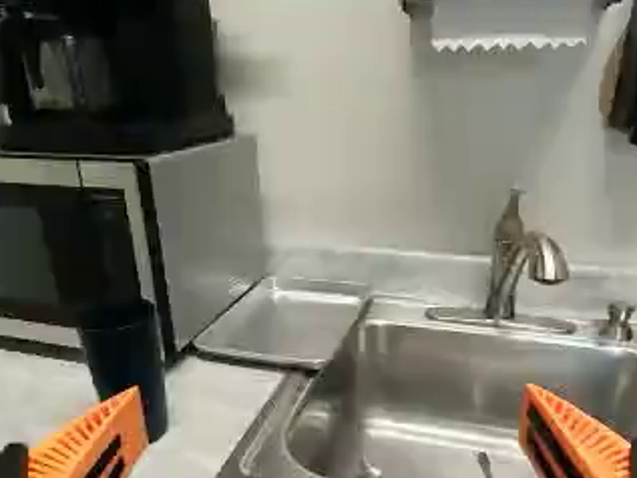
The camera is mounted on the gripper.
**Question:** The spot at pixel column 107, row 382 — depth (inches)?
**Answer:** Around 21.2 inches

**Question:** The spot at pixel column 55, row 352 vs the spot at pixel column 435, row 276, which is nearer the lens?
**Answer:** The spot at pixel column 55, row 352

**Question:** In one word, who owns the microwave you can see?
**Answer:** Unknown

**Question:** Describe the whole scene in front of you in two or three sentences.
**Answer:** You are facing a kitchen counter against a pale wall, with a metal sink and curved faucet on the right and a microwave with a black appliance on top of it on the left. A tall dark cup stands in front of the microwave, and a shallow shiny tray lies between the microwave and the sink. Your orange gripper fingers show at the lower left and lower right.

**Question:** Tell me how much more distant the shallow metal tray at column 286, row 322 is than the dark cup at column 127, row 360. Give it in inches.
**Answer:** Around 13.8 inches

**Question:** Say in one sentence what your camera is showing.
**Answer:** A kitchen counter with a microwave, a dark cup and a shallow tray sits beside a metal sink with a faucet.

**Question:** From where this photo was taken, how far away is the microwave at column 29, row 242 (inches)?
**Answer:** Around 27.7 inches

